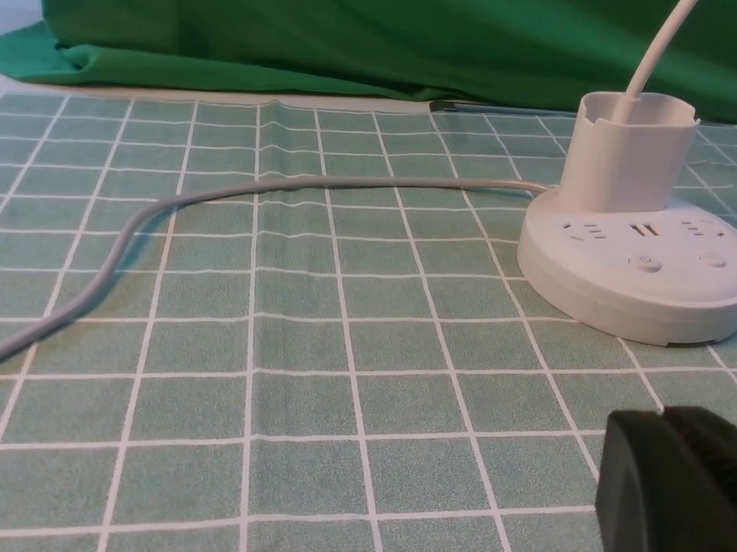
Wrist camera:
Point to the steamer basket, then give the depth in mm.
The camera can't see the steamer basket from here.
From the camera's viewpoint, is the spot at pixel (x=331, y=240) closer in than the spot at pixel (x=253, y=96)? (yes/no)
yes
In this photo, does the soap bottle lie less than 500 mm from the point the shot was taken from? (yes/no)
The camera can't see the soap bottle from here.
